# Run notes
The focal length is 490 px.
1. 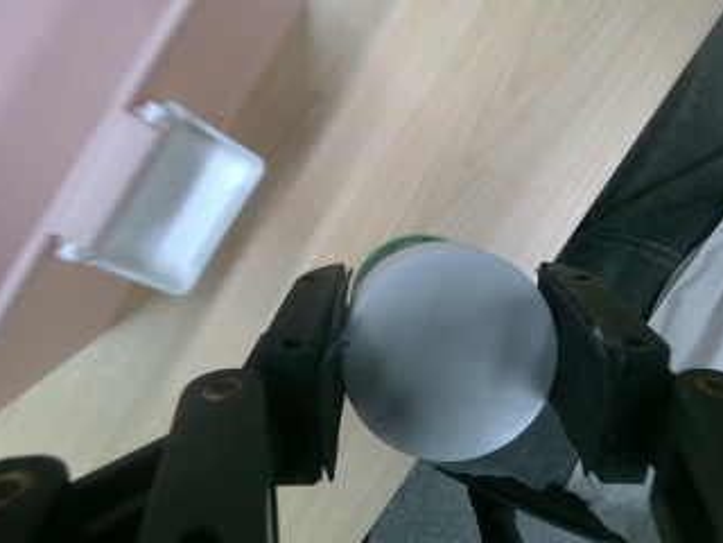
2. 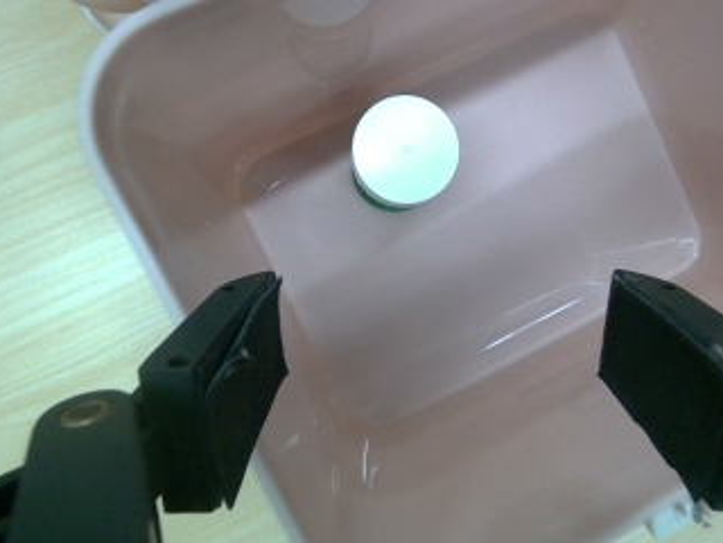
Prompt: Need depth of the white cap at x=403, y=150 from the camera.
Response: Roughly 0.179 m.

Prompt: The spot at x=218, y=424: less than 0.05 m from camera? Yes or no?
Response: no

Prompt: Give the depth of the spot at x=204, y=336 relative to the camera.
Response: Somewhere near 0.076 m.

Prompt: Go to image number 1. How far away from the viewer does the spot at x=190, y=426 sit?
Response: Around 0.063 m.

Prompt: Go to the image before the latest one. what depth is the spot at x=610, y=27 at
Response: Maybe 0.246 m.

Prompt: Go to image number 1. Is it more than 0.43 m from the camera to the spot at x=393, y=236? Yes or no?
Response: no

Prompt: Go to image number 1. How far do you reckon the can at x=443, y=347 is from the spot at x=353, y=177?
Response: Close to 0.169 m.

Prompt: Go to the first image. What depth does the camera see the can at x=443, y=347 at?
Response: Somewhere near 0.089 m.

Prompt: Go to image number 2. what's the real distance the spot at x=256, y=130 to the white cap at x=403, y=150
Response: Around 0.076 m, point to point.

